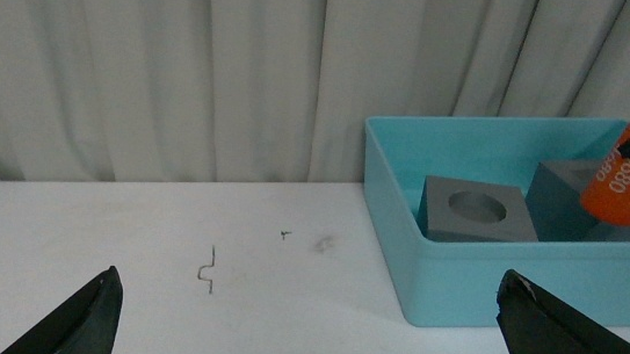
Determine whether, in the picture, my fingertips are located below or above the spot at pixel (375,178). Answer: The fingertips appear below the spot at pixel (375,178) in the picture.
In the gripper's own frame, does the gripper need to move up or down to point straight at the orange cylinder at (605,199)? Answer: It's down.
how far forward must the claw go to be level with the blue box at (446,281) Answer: Still 20 centimeters.
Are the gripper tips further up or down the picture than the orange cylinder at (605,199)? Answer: In the picture, the gripper tips appear further down.
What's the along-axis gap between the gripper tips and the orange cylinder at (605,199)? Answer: Estimated 25 centimeters.
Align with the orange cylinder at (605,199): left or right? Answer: It's right for the orange cylinder at (605,199).
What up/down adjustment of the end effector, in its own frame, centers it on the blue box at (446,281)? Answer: It's 19 centimeters down in the gripper's frame.
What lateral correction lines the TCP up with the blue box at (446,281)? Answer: 14 centimeters right.
